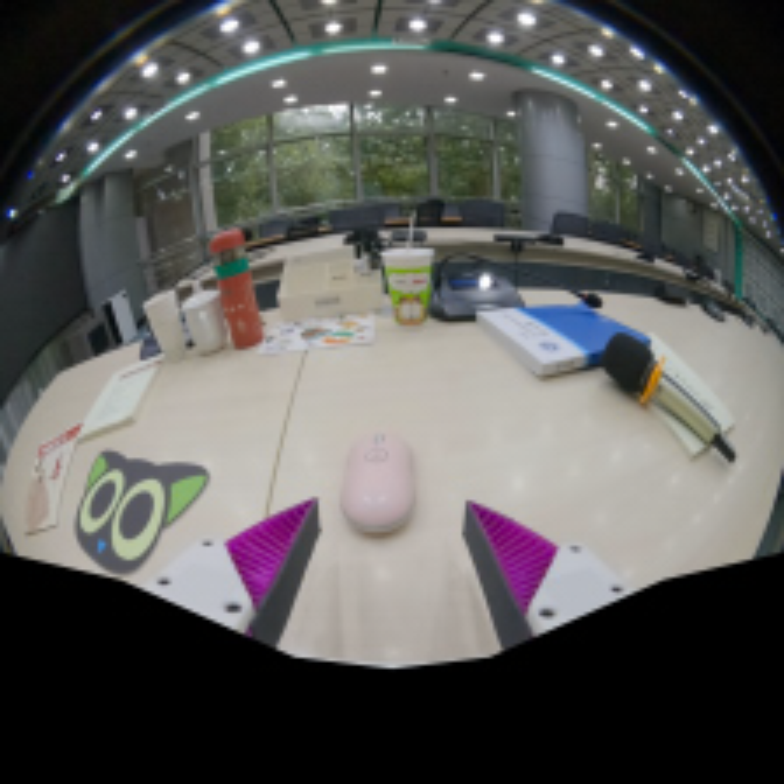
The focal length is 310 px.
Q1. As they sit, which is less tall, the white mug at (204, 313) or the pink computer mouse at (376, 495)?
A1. The pink computer mouse.

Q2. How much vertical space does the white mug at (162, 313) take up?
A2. 5.4 inches.

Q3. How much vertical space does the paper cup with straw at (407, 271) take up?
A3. 5.2 inches.

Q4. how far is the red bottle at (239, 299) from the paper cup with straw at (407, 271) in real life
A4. 11.6 inches.

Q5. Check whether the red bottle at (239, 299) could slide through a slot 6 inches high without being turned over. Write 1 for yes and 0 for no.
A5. 0

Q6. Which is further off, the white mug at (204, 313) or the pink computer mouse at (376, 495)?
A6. The white mug.

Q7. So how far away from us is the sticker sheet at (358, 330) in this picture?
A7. 21.4 inches.

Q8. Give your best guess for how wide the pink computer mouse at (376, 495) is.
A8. 2.1 inches.

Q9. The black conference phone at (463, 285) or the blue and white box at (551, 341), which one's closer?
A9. The blue and white box.

